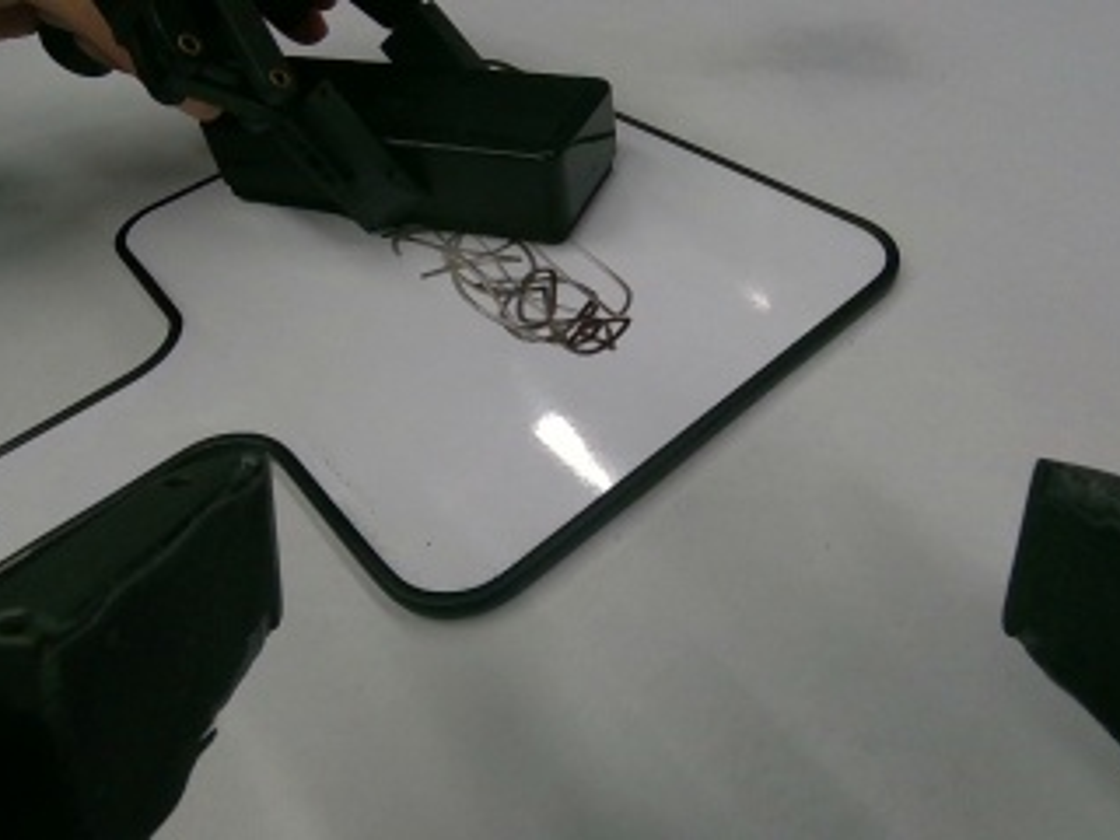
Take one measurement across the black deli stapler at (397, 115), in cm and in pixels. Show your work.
Real size ≈ 12.2 cm
Edge pixels: (159, 100), (614, 129)
Size in pixels = sqrt((614 - 159)^2 + (129 - 100)^2) = 456 px
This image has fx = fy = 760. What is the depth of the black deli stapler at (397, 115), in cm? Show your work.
Depth = focal length * real size / size in pixels = 760 * 12.2 / 456 = 20.3 cm
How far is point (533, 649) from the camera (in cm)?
14.7
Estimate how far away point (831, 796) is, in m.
0.12
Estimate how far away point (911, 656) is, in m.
0.14
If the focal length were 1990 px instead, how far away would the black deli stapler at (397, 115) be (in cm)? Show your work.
Depth = focal length * real size / size in pixels = 1990 * 12.2 / 456 = 53.2 cm
